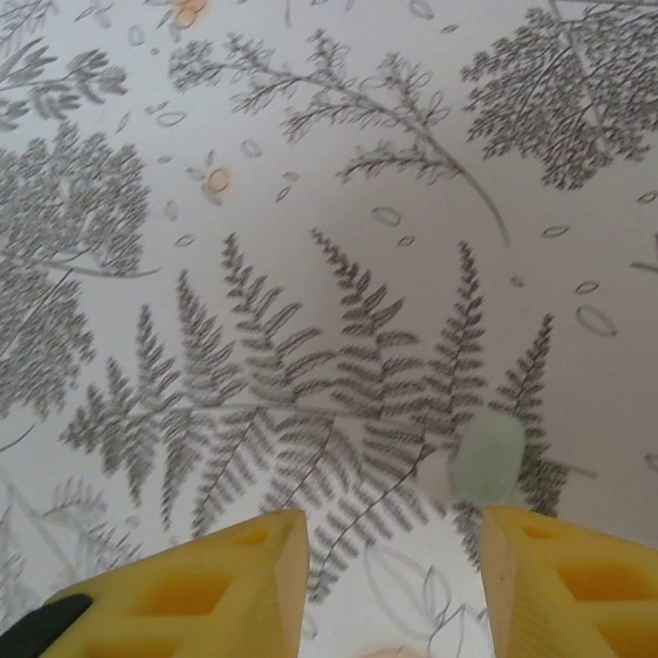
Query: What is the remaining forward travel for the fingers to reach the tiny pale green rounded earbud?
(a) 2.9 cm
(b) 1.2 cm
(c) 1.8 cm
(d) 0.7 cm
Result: (a)
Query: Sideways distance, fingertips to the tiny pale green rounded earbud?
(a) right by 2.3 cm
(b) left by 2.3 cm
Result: (a)
